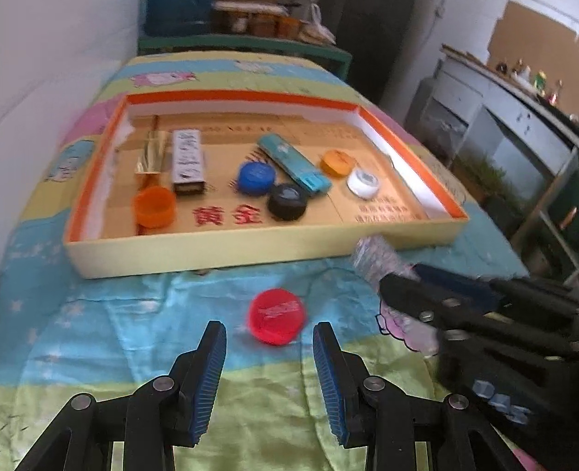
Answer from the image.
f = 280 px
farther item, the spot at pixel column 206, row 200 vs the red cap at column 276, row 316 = The spot at pixel column 206, row 200.
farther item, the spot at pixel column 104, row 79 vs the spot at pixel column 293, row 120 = The spot at pixel column 104, row 79.
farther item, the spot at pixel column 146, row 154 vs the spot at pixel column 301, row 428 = The spot at pixel column 146, row 154.
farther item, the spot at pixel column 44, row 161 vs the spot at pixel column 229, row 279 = The spot at pixel column 44, row 161.
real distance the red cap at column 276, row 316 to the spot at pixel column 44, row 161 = 27.4 centimeters.
